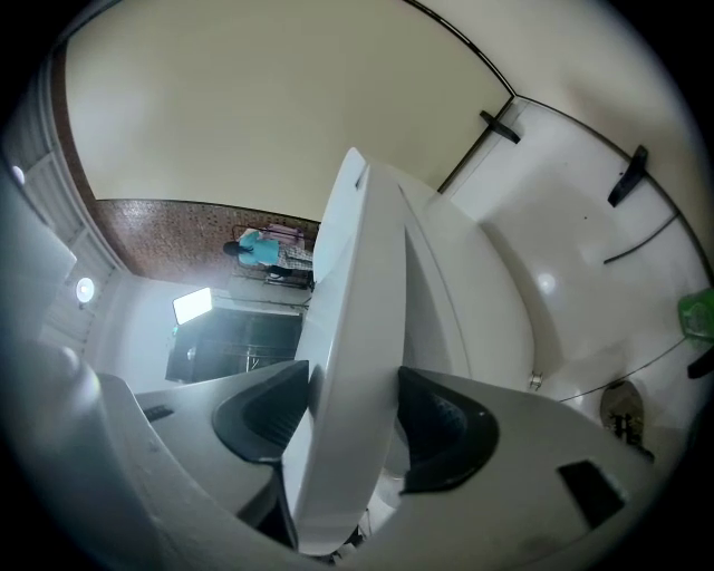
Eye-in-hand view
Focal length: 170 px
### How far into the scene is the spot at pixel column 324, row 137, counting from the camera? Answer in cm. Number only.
42.9

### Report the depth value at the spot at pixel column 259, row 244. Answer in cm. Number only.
201.5

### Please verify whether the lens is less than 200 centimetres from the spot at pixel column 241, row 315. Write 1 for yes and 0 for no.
0

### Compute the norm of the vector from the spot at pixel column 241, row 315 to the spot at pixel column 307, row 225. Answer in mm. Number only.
2904

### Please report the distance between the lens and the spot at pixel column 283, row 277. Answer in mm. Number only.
3130

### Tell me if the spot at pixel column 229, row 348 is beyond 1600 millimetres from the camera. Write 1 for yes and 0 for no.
1

